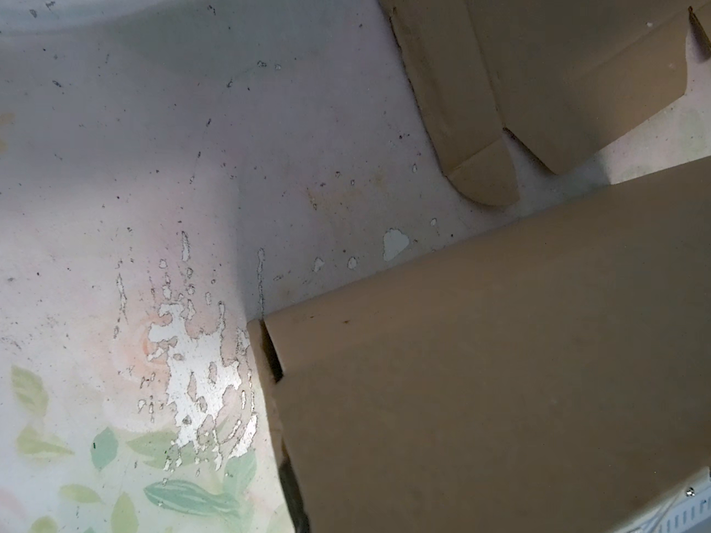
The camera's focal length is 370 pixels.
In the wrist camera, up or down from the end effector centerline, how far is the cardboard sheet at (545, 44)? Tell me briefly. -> 12.7 cm up relative to the gripper axis.
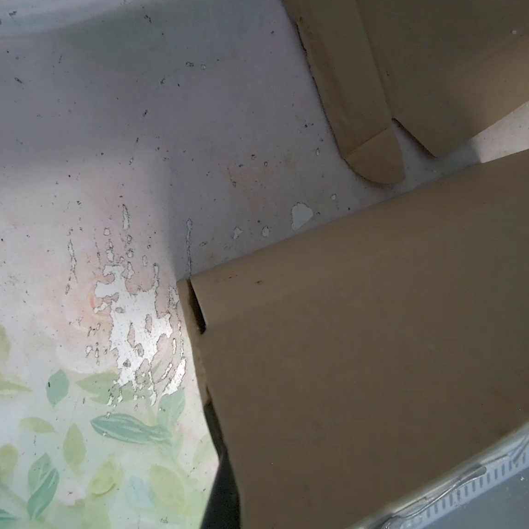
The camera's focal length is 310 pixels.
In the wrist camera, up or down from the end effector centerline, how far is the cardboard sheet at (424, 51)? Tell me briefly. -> 12.7 cm up relative to the gripper axis.
